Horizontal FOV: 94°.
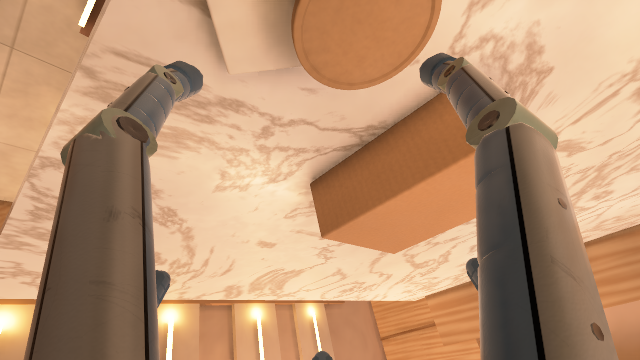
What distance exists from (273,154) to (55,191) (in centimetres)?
28.6

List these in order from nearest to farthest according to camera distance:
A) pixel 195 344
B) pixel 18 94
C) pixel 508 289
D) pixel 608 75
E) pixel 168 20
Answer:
1. pixel 508 289
2. pixel 168 20
3. pixel 608 75
4. pixel 18 94
5. pixel 195 344

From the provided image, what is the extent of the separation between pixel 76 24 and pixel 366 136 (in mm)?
1262

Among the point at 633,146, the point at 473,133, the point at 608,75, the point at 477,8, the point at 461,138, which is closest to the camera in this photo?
the point at 473,133

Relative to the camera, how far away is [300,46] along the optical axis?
20.6 centimetres

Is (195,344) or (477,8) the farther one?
(195,344)

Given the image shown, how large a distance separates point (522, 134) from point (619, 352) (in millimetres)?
3820

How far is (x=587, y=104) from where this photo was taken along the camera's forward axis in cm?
47.1

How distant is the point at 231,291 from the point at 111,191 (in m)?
0.978

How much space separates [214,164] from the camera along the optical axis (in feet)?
1.342

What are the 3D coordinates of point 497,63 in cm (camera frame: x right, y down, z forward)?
(21.4, -14.0, 35.9)

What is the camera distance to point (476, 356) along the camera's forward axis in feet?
9.909

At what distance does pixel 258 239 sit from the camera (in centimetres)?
64.7

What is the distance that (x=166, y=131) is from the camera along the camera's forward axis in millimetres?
343

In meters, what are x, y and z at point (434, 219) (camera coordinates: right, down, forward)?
(0.182, 0.063, 0.474)

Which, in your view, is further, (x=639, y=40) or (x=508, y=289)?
(x=639, y=40)

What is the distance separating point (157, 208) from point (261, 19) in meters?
0.358

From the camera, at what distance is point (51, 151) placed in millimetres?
334

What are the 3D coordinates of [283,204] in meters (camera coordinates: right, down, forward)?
(-0.066, 0.044, 0.541)

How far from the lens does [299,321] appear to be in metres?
2.920

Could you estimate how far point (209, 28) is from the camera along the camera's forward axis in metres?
0.257

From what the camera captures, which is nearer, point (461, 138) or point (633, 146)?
point (461, 138)

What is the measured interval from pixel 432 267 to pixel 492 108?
129.6 centimetres
